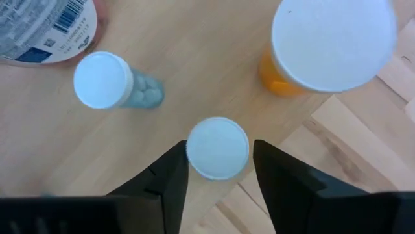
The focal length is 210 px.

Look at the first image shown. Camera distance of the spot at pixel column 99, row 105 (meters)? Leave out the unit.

0.094

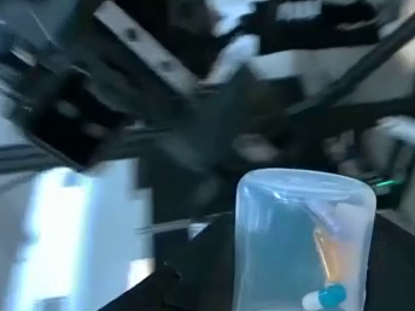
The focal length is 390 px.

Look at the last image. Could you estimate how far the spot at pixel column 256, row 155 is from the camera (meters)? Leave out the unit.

0.212

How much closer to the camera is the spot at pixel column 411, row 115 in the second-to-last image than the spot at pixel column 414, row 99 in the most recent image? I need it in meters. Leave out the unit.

0.321

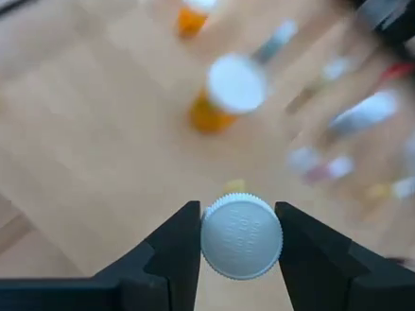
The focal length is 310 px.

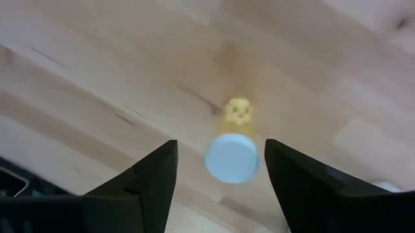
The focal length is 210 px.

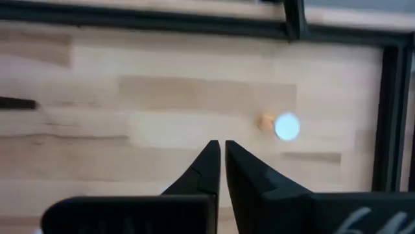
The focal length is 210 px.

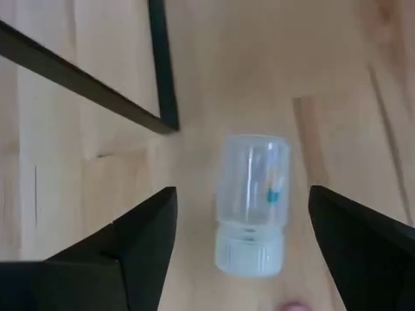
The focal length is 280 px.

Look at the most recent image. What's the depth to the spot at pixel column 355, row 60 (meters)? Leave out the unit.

0.146

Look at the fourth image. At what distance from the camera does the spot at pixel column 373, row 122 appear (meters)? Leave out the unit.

0.134

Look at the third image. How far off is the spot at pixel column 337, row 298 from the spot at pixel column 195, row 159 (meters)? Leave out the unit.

0.214

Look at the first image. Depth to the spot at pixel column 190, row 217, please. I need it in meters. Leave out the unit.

0.151

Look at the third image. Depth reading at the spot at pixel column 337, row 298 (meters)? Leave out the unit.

0.063

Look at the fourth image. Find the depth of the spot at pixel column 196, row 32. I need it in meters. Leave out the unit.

0.132

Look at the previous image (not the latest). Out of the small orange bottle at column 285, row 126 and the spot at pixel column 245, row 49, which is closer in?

small orange bottle at column 285, row 126

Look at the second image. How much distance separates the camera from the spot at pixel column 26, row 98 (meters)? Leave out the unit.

0.213

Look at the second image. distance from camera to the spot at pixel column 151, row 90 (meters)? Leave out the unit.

0.200

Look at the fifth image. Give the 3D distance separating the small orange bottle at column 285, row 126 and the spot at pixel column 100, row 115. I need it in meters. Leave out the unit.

0.211

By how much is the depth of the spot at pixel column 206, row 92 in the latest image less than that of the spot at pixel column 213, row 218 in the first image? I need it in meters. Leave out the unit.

0.129

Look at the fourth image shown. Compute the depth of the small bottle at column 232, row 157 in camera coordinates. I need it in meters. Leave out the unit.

0.092

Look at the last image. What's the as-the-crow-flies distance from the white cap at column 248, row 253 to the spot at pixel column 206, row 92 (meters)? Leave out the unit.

0.090

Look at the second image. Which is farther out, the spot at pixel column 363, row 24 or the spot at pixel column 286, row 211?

spot at pixel column 363, row 24

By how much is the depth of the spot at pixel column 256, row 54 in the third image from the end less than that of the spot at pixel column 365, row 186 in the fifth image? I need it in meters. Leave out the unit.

0.149

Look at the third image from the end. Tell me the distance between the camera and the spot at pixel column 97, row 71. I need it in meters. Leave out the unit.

0.160

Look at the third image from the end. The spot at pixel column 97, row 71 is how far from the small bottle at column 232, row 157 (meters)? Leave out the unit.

0.128

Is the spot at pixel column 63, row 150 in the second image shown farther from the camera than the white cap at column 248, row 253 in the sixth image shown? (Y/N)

Y.

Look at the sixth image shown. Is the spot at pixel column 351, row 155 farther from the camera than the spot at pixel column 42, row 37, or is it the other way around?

spot at pixel column 42, row 37

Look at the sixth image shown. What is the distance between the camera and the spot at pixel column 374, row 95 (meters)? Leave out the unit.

0.141

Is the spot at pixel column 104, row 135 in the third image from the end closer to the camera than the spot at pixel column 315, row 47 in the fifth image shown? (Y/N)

Y.

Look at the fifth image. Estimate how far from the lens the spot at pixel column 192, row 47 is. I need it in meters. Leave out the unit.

0.256

